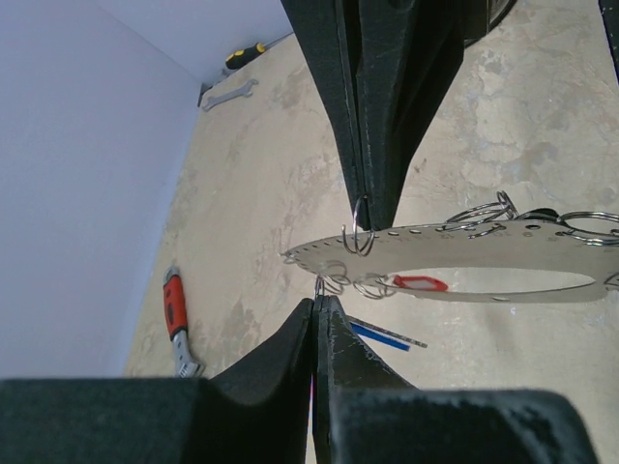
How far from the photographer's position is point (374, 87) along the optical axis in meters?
0.122

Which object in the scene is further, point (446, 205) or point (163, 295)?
point (163, 295)

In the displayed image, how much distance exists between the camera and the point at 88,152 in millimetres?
750

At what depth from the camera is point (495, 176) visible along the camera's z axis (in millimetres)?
355

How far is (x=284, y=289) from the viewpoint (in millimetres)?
488

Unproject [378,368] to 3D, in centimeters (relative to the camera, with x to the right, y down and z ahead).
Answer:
(1.5, 3.0, 9.0)

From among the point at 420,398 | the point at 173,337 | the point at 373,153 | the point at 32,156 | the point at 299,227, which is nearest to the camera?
the point at 420,398

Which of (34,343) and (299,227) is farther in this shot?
(34,343)

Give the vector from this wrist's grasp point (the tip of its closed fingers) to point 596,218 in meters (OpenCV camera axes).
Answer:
(0.198, -0.035, 0.128)

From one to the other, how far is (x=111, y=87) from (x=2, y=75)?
0.166 metres

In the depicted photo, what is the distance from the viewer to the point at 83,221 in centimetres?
71.9

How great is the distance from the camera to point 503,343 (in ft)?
0.975

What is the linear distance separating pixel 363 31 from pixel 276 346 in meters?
0.088

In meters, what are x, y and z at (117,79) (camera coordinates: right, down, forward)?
(-0.362, -0.288, 0.816)

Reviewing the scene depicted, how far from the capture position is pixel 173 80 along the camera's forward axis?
908 millimetres

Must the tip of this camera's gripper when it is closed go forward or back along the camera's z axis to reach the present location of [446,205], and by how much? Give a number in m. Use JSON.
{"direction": "forward", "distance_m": 0.231}

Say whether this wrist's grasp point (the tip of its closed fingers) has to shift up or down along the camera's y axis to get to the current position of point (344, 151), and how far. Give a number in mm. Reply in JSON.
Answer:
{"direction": "up", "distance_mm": 52}

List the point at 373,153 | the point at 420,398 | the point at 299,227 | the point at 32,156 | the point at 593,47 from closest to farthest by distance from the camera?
the point at 420,398
the point at 373,153
the point at 593,47
the point at 299,227
the point at 32,156

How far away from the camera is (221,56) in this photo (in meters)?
0.891

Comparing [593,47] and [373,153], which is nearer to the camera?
[373,153]

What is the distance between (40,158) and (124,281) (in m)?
0.237

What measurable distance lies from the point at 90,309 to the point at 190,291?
19.3cm

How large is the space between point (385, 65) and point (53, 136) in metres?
0.749

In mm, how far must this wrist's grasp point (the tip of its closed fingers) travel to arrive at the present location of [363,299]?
263

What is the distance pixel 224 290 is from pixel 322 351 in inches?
18.96

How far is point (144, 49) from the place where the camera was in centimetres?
87.1

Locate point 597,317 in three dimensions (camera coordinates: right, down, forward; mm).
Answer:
(193, 58, 262)
